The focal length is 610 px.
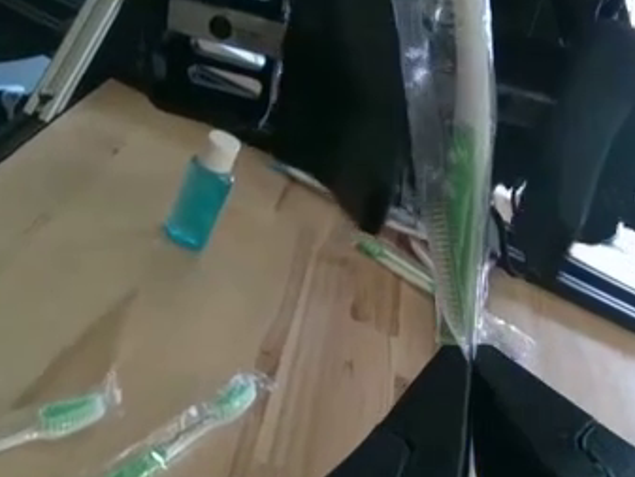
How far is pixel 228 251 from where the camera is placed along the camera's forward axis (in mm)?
489

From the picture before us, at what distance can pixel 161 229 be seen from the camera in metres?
0.475

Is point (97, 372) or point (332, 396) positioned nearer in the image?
point (97, 372)

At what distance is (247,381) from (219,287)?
94mm

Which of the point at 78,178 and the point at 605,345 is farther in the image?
the point at 605,345

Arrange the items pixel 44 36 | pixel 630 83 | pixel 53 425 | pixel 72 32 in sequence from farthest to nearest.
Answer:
pixel 44 36 > pixel 72 32 > pixel 53 425 > pixel 630 83

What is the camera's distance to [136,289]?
1.389 ft

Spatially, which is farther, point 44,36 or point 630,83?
point 44,36

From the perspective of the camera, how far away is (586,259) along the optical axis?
728 millimetres

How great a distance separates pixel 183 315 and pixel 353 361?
12.5cm

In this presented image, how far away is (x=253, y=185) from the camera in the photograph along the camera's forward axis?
568 mm

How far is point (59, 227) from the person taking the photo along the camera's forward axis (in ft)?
1.433

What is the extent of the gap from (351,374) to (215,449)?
0.398 feet

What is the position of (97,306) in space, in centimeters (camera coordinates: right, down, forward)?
(-13.3, 4.2, 40.0)

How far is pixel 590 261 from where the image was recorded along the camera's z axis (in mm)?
730

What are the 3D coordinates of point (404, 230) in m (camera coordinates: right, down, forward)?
(0.087, -0.007, 0.602)

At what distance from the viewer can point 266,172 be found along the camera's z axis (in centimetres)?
59.3

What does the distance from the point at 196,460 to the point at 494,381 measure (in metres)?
0.295

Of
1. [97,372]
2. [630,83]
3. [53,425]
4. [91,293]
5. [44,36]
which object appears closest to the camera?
[630,83]

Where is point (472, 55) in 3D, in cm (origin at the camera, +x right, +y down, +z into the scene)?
(2.9, -3.4, 11.1)

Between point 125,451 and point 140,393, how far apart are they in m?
0.038

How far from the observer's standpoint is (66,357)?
36.4cm

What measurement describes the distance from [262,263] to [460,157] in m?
0.391
